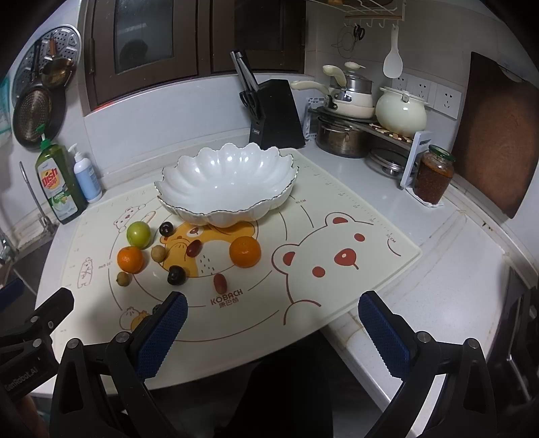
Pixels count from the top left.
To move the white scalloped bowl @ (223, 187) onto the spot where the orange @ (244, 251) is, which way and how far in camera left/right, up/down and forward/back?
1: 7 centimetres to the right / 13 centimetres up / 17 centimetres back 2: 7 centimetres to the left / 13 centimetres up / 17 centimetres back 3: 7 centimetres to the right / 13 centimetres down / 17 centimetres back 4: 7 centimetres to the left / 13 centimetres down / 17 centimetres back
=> 3
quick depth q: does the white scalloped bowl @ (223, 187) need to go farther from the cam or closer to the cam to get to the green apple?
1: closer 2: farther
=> 1
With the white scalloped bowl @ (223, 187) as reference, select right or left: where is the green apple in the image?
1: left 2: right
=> 1
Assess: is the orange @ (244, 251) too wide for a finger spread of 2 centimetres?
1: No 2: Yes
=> 2
